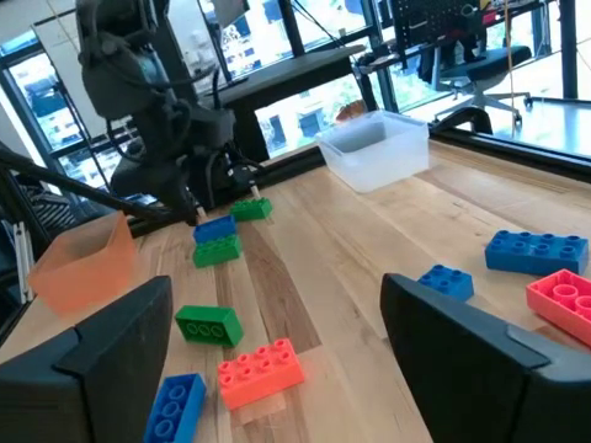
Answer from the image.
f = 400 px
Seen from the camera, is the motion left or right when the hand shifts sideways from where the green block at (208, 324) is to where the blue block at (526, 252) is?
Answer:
Right.
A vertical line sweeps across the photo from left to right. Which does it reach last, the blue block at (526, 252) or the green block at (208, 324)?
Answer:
The blue block.
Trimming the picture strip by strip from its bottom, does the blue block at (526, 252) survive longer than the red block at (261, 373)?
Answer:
Yes.
